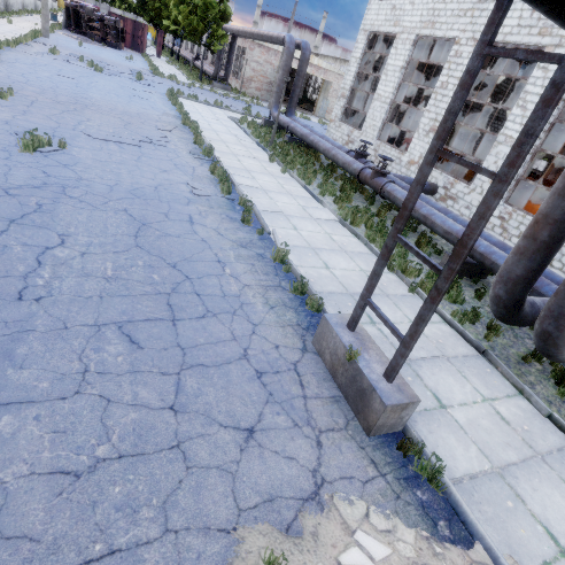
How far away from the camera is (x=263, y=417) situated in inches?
174

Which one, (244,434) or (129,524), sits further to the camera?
(244,434)

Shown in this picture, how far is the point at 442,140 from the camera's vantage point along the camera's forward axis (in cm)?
404

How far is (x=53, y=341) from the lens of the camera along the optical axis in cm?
454

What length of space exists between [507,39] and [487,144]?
62.0ft

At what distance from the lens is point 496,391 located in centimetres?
622

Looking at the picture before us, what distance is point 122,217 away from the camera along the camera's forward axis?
7.73 m

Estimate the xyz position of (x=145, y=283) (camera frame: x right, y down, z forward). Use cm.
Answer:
(-221, 0, 604)

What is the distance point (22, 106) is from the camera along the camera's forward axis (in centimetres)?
1235

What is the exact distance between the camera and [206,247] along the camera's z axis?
25.1ft

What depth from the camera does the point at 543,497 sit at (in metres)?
4.54

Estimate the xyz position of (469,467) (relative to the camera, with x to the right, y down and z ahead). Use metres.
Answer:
(2.37, 2.34, 4.57)

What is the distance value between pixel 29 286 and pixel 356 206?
10.3 metres

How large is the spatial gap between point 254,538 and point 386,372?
2395 millimetres

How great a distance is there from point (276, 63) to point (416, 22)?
24.1 metres

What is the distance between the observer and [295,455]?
4.10 metres

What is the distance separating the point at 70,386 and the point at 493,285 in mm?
6523

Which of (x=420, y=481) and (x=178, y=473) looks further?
(x=420, y=481)

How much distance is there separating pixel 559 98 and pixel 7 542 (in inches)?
221

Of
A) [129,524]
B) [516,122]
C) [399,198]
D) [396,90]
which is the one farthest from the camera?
[396,90]

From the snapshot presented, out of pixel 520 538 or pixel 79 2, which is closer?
pixel 520 538

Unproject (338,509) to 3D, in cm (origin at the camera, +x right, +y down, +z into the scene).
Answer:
(56, 225, 365)

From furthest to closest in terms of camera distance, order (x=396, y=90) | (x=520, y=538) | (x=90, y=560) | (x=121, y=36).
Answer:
1. (x=121, y=36)
2. (x=396, y=90)
3. (x=520, y=538)
4. (x=90, y=560)
